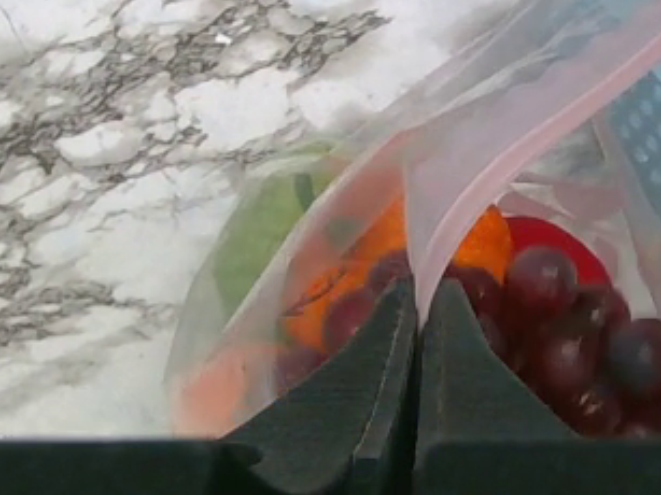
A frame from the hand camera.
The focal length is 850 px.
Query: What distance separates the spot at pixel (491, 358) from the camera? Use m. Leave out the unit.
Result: 0.104
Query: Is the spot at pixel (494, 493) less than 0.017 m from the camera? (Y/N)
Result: N
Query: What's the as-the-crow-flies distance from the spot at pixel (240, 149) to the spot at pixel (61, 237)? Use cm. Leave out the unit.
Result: 9.3
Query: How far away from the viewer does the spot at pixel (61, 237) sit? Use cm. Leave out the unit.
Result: 41.8
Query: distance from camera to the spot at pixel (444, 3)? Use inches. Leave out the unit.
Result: 18.7
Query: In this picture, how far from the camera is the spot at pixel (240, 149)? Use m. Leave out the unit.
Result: 0.438
